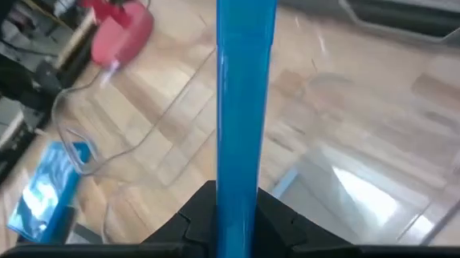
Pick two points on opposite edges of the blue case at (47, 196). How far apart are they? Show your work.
Actual span ≈ 14.2 cm
Opposite edges: (26, 237), (68, 156)
Apparent span = √((68 − 26)² + (237 − 156)²) = 91 px
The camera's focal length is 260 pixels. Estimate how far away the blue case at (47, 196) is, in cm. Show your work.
Depth = focal length × actual span ÷ apparent span = 260 × 14.2 ÷ 91 = 40.6 cm
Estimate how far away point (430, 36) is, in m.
0.221
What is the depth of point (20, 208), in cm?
45.5
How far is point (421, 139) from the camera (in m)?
0.202
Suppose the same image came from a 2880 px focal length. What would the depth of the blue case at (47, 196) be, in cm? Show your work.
Depth = focal length × actual span ÷ apparent span = 2880 × 14.2 ÷ 91 = 449.4 cm
